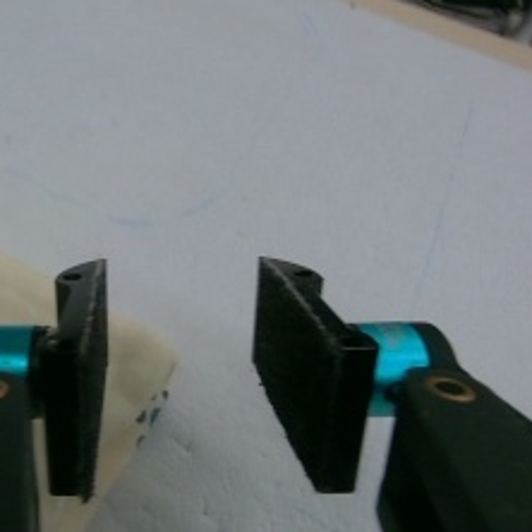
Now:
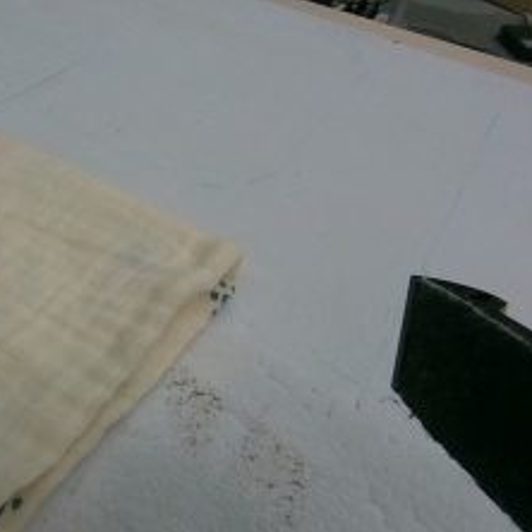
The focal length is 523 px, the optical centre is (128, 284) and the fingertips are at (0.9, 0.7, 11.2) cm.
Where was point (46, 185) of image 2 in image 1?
out of view
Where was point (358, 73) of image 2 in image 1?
[311, 50]
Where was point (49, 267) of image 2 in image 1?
out of view
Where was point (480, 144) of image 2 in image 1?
[457, 147]
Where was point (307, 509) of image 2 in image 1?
out of view
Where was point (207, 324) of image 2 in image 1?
[131, 459]
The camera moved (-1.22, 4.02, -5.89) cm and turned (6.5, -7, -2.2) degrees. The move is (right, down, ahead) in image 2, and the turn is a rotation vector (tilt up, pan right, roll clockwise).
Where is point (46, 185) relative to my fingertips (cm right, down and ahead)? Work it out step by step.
In image 1: out of view, so can't triangulate
Depth ≈ 22.3 cm
Right of the camera = (x − centre x) × depth ÷ focal length = (46 − 128) × 22.3 ÷ 523 = -3.5 cm
Down from the camera = (y − centre y) × depth ÷ focal length = (185 − 284) × 22.3 ÷ 523 = -4.2 cm
From the fingertips = (right, down, depth) − fingertips = (-3.5, -4.2, 22.3) − (0.9, 0.7, 11.2) = (-4.4, -4.9, 11.1) cm
Between the fingers? no
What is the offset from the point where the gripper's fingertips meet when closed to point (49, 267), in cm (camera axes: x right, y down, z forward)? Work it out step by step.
In image 1: out of view, so can't triangulate
Depth ≈ 19.3 cm
Right of the camera = (x − centre x) × depth ÷ focal length = (49 − 128) × 19.3 ÷ 523 = -2.9 cm
Down from the camera = (y − centre y) × depth ÷ focal length = (267 − 284) × 19.3 ÷ 523 = -0.6 cm
From the fingertips = (right, down, depth) − fingertips = (-2.9, -0.6, 19.3) − (0.9, 0.7, 11.2) = (-3.8, -1.3, 8.1) cm
Between the fingers? no
